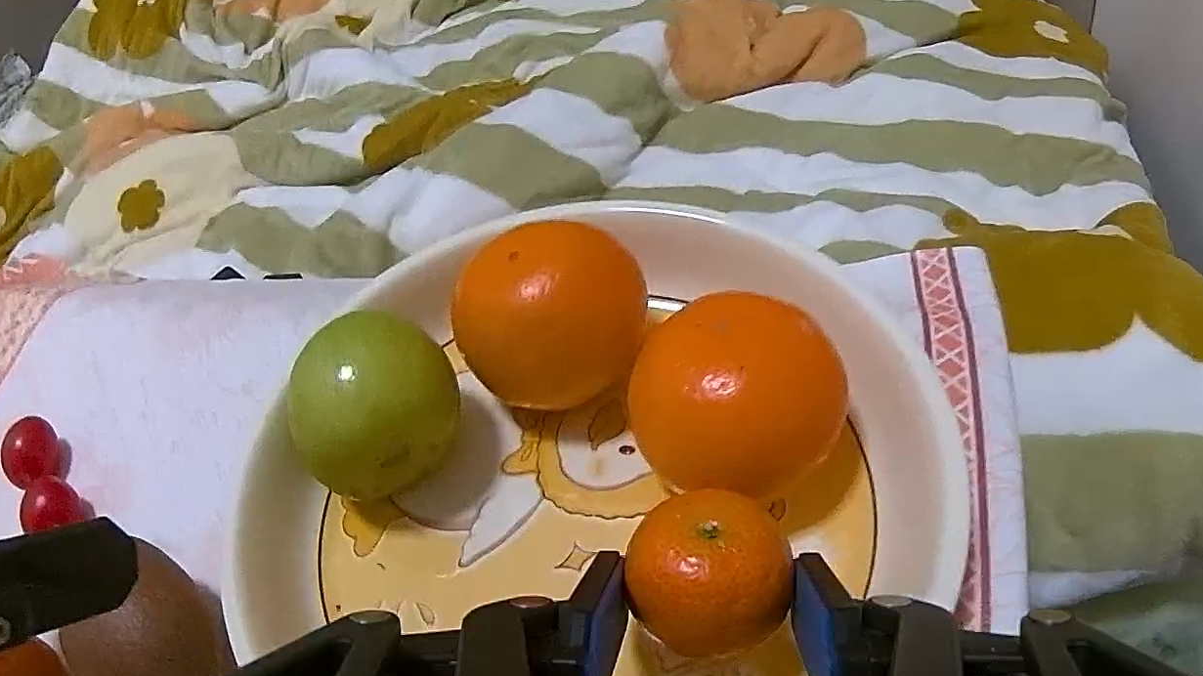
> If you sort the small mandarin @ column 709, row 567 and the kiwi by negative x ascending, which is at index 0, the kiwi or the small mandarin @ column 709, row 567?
The small mandarin
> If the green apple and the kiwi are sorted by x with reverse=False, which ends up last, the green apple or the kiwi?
The green apple
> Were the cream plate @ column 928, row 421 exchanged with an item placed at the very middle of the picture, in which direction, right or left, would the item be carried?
Right
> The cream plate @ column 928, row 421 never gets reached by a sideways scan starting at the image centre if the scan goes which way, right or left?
Left
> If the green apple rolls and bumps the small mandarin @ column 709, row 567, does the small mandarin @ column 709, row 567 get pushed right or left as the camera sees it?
Right
